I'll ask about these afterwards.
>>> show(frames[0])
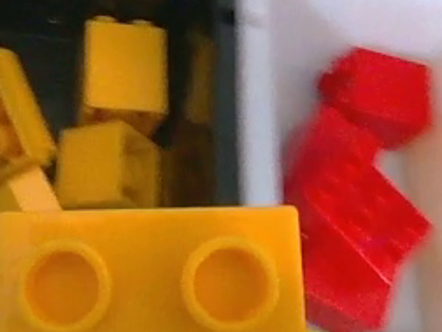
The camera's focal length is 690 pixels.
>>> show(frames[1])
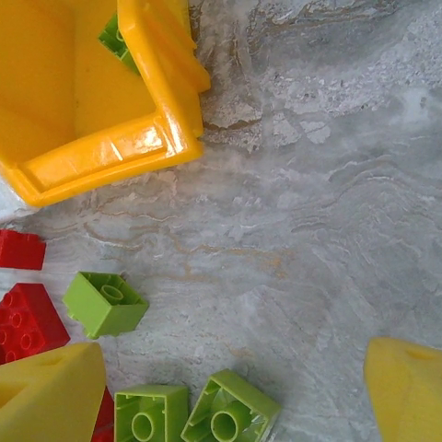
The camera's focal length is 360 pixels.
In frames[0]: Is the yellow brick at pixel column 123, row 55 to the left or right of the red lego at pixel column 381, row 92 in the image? left
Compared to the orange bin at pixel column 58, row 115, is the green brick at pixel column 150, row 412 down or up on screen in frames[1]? down
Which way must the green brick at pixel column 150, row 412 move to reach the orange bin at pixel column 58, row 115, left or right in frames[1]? left
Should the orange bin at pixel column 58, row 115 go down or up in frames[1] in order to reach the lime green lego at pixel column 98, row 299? down
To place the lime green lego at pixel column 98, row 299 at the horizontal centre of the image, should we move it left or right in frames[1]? right
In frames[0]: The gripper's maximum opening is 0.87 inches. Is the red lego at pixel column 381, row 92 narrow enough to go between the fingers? nope
